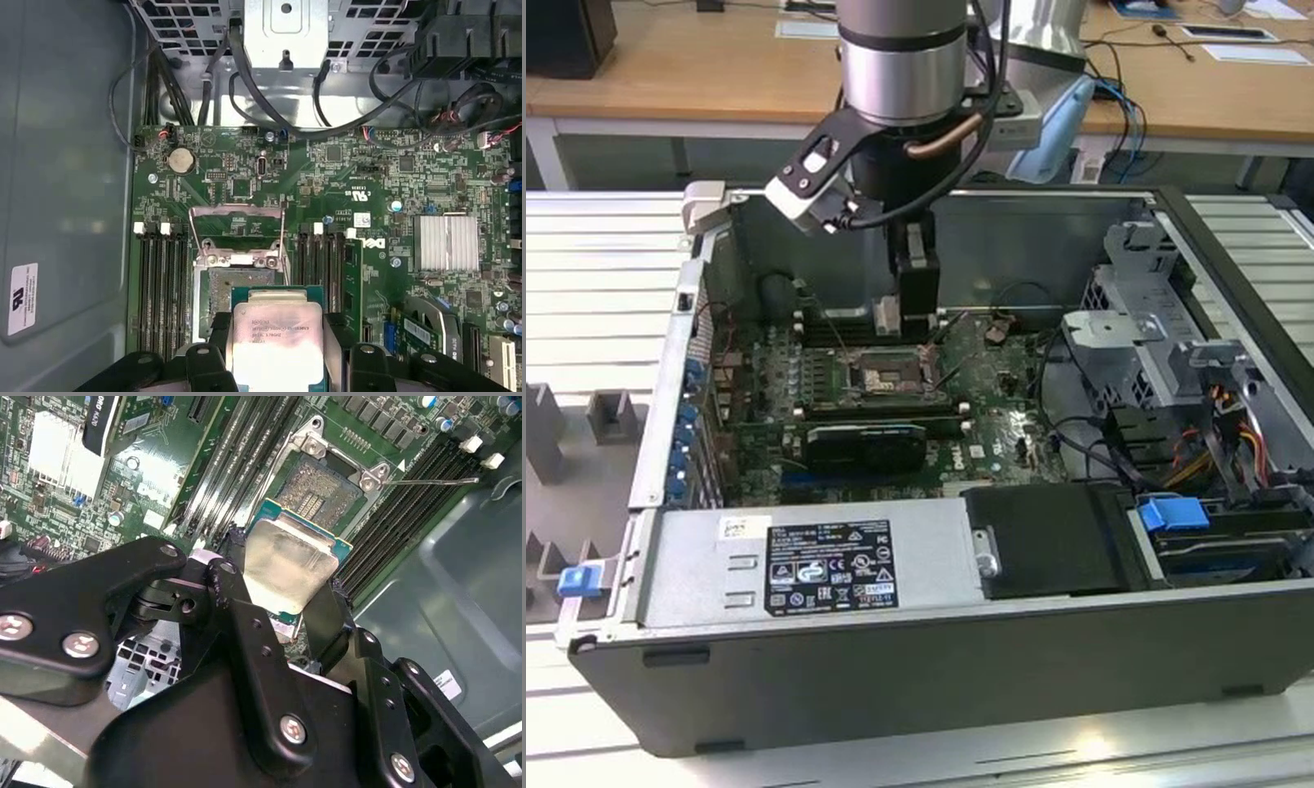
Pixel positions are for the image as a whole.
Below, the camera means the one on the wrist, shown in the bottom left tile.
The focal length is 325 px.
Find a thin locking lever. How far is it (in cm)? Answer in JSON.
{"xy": [432, 482], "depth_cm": 21.9}
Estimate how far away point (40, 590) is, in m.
0.066
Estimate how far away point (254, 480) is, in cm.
22.3
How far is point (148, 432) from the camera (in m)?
0.208
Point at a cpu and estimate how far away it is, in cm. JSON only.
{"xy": [290, 564], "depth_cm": 14.5}
